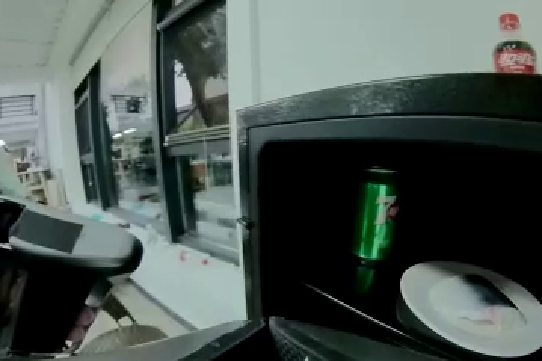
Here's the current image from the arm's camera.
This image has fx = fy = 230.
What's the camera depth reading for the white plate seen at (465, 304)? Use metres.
Measured from the camera, the white plate seen at (465, 304) is 0.151 meters away.
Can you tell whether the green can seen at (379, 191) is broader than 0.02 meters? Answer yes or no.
Yes
